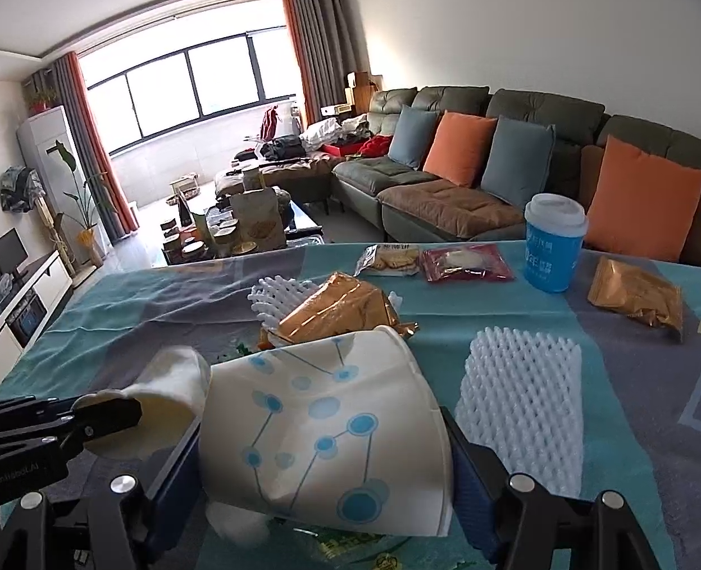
What's the camera's distance to the biscuit pack located at 387,259 (millimetres)? No need to be exact.
332

What's the camera's distance to the white lid located at 558,211 (millimetres)? No need to be exact.
250

What's the camera's distance to point 182,339 (millimetres)? No need to be exact.
278

What's the camera's distance to the white wad located at 239,524 (millimetres)? No need to be exact.
120

What's the camera's distance to point 237,566 (millimetres)? No need to be exact.
118

What's the camera's distance to the red packet located at 463,266 (millimetres)? No need to be exact.
319

For this photo, is point 89,484 or point 132,446 closer to the camera?
point 132,446

Determine whether point 93,220 or point 460,281 is closer to the camera.
point 460,281

